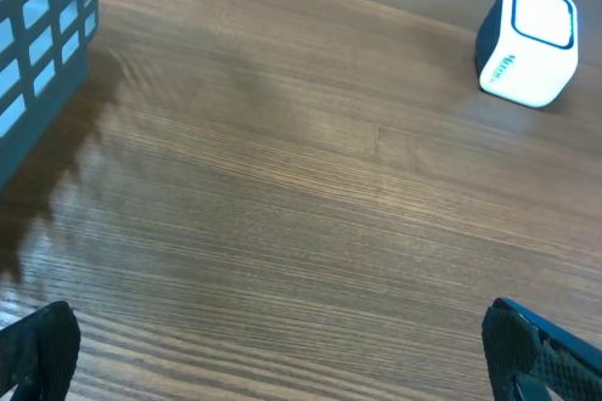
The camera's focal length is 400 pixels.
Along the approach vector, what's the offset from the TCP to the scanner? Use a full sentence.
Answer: Looking down the gripper's axis, the fingertips are behind the scanner by 36.7 cm.
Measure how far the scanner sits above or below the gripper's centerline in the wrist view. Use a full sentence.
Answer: In the gripper's frame, the scanner sits relative to its pointing line, up or down, at 2.0 cm up.
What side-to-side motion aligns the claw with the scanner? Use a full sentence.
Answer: With respect to the gripper tips, the lateral displacement of the scanner is 25.9 cm right.
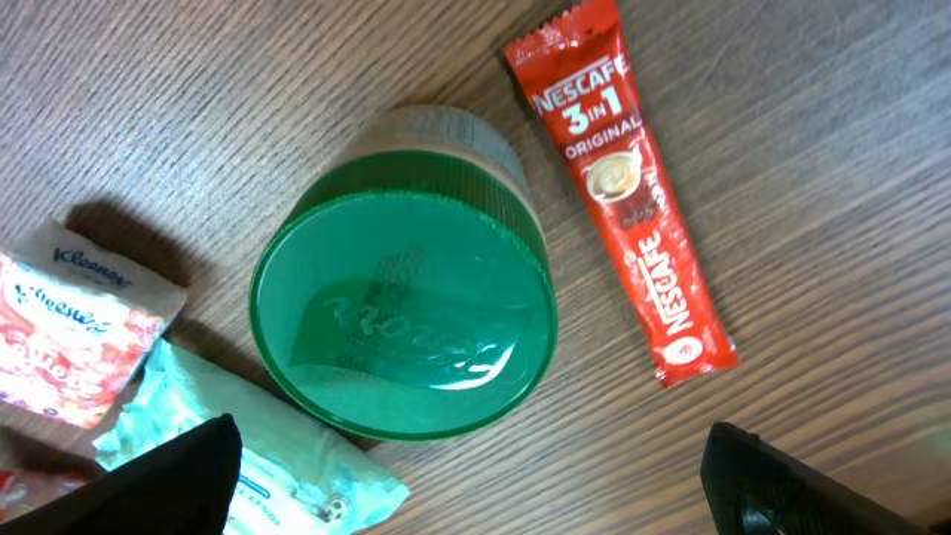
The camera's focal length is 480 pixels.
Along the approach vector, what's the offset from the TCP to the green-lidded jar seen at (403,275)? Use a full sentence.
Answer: Looking down the gripper's axis, the fingertips are behind the green-lidded jar seen at (403,275) by 1.5 cm.
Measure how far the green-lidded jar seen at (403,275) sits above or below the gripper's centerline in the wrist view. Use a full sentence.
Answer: In the gripper's frame, the green-lidded jar seen at (403,275) sits relative to its pointing line, up or down, at 2.9 cm up.
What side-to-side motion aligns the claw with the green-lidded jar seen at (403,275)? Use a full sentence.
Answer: With respect to the gripper tips, the lateral displacement of the green-lidded jar seen at (403,275) is 1.3 cm left.
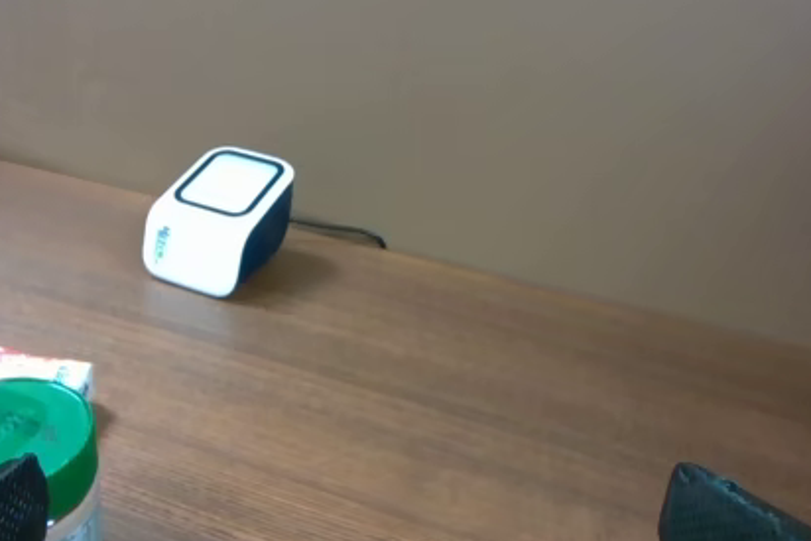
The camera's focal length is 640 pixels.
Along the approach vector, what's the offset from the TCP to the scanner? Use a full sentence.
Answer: Looking down the gripper's axis, the fingertips are behind the scanner by 40.6 cm.
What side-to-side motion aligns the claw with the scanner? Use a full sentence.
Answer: With respect to the gripper tips, the lateral displacement of the scanner is 11.1 cm left.
